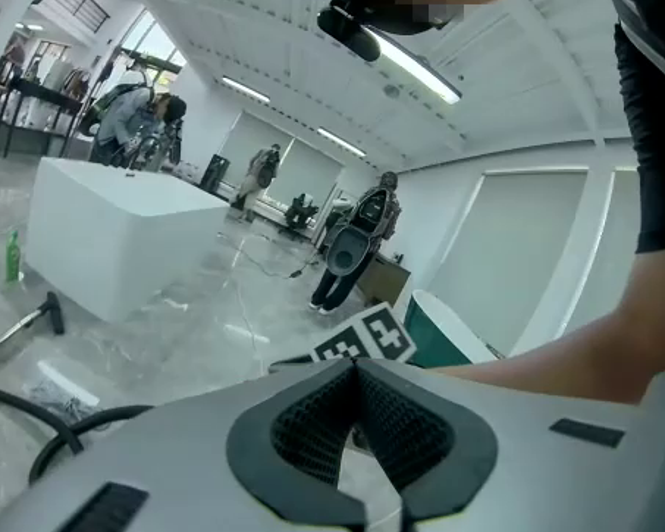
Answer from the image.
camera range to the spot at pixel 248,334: 1.46 meters
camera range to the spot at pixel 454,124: 2.53 meters
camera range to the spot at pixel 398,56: 1.53 meters
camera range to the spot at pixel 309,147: 4.91 meters
